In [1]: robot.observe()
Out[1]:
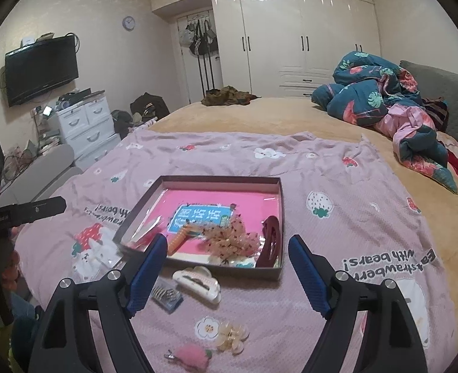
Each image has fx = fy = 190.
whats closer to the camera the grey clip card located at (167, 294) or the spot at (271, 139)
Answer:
Going with the grey clip card located at (167, 294).
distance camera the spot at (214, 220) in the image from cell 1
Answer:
It's 0.367 m away.
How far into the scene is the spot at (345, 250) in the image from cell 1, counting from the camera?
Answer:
That's 0.263 m.
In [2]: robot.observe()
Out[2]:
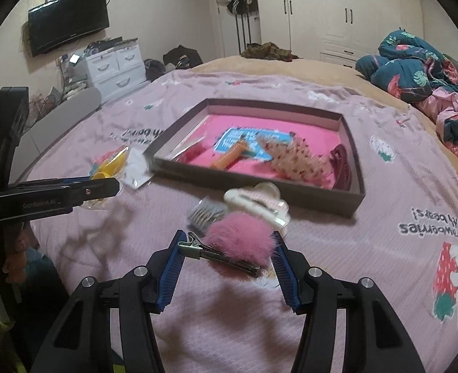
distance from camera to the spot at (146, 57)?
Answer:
It's roughly 1.635 m from the lens.
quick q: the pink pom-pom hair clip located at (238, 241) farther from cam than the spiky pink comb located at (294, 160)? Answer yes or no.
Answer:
no
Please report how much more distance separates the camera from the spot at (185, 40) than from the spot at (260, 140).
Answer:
Roughly 1.792 m.
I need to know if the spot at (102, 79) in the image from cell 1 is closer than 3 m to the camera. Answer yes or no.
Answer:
yes
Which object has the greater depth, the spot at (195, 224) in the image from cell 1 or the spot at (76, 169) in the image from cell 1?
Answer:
Looks like the spot at (76, 169) in the image from cell 1.
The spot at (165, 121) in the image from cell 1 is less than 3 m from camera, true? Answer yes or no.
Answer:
yes
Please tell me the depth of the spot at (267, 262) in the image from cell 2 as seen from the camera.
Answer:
Roughly 0.088 m.
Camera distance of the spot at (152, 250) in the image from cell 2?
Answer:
About 0.180 m from the camera.
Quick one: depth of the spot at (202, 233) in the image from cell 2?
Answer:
Approximately 0.194 m.
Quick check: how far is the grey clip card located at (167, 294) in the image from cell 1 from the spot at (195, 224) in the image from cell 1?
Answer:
Looks like 0.129 m.
